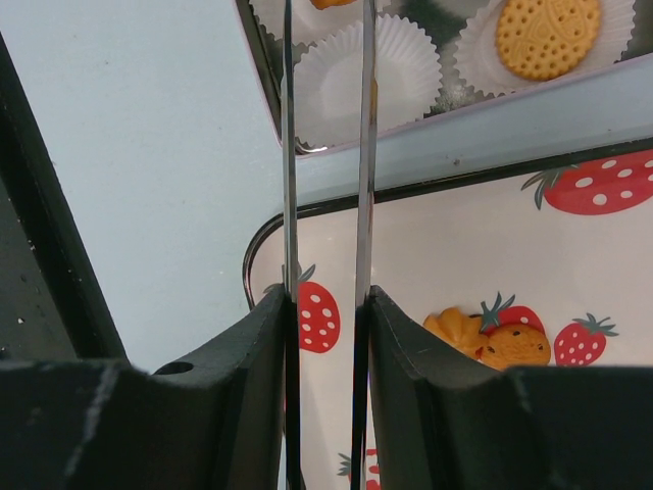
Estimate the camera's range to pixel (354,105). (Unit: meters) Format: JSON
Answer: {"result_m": 0.229}
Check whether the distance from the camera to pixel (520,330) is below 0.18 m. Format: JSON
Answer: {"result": false}
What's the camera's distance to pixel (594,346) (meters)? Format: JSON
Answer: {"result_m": 0.256}
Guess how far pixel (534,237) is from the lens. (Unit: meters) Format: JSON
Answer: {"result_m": 0.242}
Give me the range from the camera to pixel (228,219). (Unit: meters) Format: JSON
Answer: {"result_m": 0.255}
